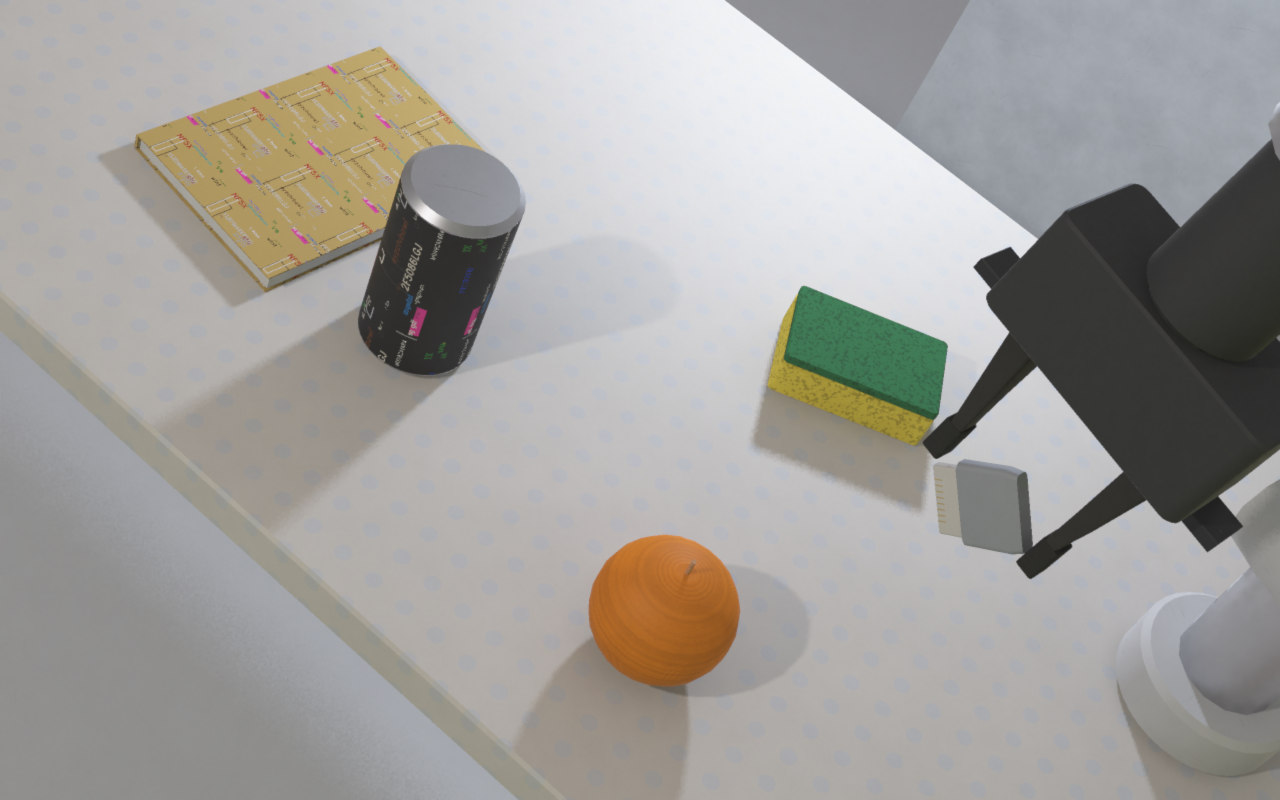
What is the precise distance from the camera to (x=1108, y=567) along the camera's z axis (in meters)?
1.069

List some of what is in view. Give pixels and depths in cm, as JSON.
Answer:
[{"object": "book", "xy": [301, 163], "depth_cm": 104.7}, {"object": "can", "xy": [440, 258], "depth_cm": 91.6}]

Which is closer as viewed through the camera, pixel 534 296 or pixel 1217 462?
pixel 1217 462

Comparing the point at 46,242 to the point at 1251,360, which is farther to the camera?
the point at 46,242

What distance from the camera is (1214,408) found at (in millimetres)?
582

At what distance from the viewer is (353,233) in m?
1.026

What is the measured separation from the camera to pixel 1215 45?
79.07 inches

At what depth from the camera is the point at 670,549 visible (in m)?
0.885

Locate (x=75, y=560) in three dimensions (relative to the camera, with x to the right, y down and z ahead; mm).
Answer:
(-553, 157, 1750)

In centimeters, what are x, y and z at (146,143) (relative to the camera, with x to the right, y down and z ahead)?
(-28.1, -14.6, 101.8)

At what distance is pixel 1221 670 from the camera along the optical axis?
3.172 feet

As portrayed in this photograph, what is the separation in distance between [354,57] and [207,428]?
30.3cm

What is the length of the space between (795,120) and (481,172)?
37.2 cm

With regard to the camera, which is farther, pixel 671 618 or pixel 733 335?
pixel 733 335

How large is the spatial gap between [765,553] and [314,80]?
15.84 inches

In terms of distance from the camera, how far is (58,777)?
1.610 metres

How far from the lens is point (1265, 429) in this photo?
1.906 ft

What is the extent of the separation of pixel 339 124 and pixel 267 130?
0.149 feet
